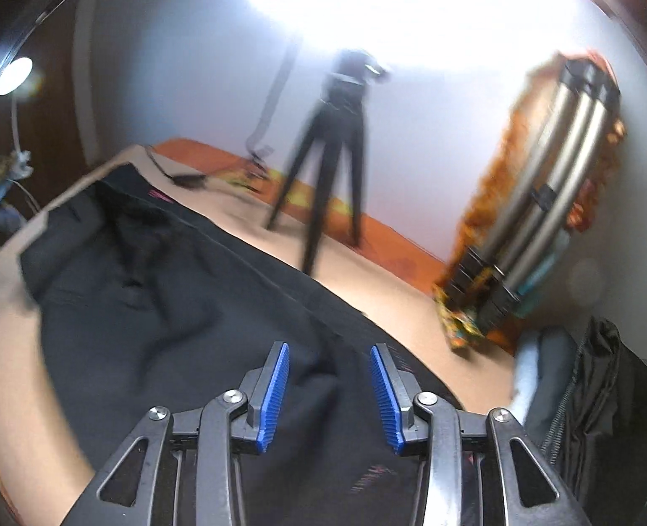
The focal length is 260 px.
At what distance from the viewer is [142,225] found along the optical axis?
0.240m

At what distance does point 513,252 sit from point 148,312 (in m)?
0.316

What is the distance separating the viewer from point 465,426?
0.062m

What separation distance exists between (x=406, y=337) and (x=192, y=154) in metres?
0.453

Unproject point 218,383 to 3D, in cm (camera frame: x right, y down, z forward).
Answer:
(-7.1, 8.1, 15.3)

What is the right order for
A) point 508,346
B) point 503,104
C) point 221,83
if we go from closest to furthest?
point 503,104 < point 508,346 < point 221,83

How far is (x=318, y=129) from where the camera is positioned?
0.628ft

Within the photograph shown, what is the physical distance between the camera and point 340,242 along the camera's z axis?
0.295 m

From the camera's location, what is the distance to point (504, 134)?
0.175 meters

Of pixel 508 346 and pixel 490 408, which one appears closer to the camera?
pixel 490 408

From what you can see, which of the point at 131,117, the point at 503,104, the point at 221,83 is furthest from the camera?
the point at 131,117

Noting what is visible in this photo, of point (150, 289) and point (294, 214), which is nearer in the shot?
point (150, 289)

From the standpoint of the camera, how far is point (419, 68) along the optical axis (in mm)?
200

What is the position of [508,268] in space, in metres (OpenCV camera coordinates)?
(0.165, 0.003, 0.191)

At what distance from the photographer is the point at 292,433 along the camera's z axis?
0.141m

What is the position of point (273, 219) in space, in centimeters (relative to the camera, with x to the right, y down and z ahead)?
(-5.5, -4.8, 28.4)

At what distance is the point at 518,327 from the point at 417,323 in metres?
0.164

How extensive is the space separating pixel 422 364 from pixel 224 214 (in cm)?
26.4

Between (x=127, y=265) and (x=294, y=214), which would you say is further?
(x=294, y=214)

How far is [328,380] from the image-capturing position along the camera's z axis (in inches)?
6.73

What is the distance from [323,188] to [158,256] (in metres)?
0.169

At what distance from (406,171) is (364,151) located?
0.294 feet

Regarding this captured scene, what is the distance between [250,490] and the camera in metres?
0.105
